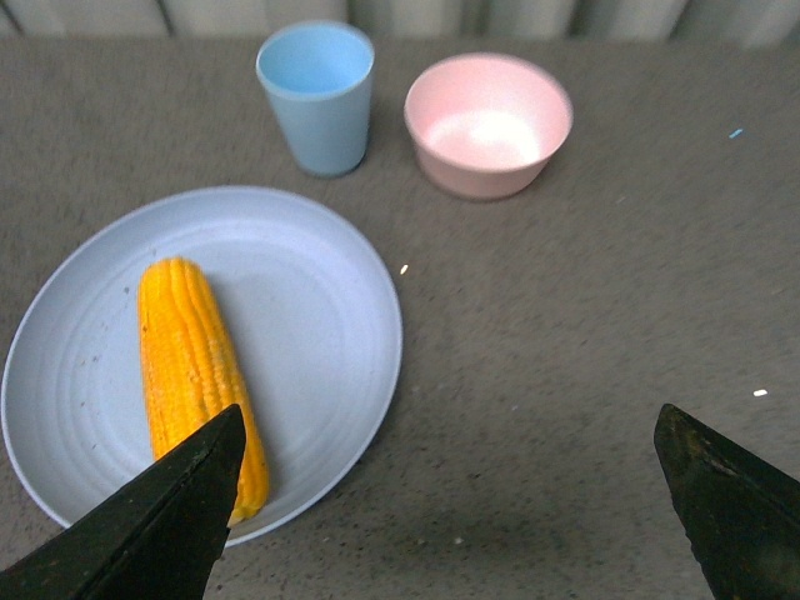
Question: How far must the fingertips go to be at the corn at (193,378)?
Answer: 19.2cm

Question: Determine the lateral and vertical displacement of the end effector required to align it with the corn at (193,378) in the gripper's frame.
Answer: left by 11.5cm, down by 8.9cm

